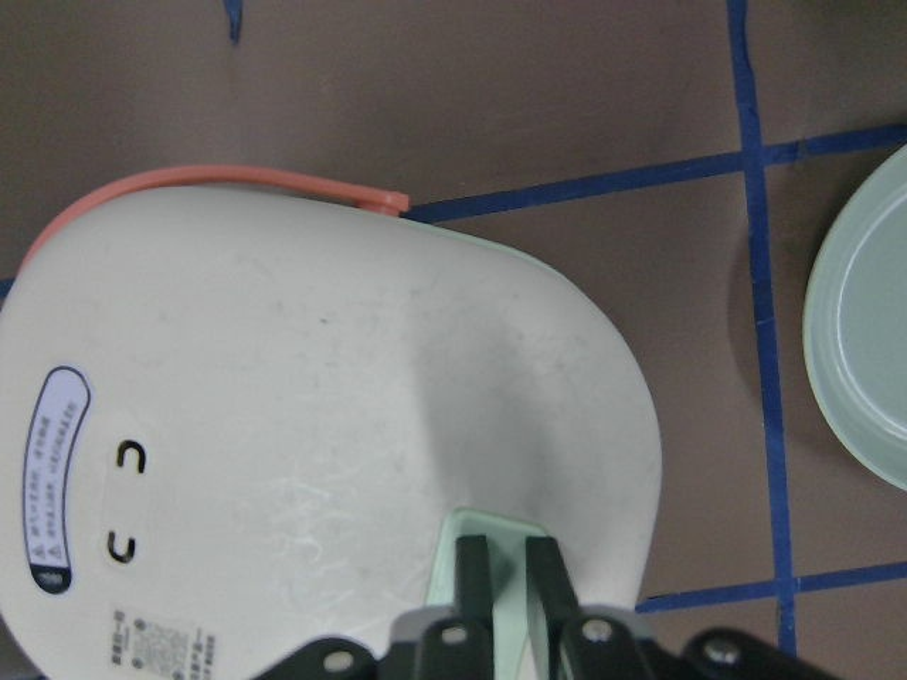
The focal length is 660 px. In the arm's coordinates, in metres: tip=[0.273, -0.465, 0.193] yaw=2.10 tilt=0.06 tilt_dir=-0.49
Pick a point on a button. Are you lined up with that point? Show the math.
Button: at (457, 531)
Where the gripper would land: (506, 574)
Gap right in the picture ≈ -0.012 m
Gap up in the picture ≈ 0.009 m
Picture right, in the arm's axes = (cos(yaw), sin(yaw)) = (cos(2.10), sin(2.10)) = (-0.505, 0.863)
Picture up, in the arm's axes = (-sin(yaw), cos(yaw)) = (-0.863, -0.505)
Move = gap right * picture right + gap up * picture up = -0.012 * (-0.505, 0.863) + 0.009 * (-0.863, -0.505) = (-0.002, -0.015) m
New position = tip + move = (0.273, -0.465) + (-0.002, -0.015) = (0.271, -0.480) m
Length of the move = sqrt((-0.002)^2 + (-0.015)^2) = 0.015 m
Lined up (within 0.02 m)? 0.015 < 0.02, so yes
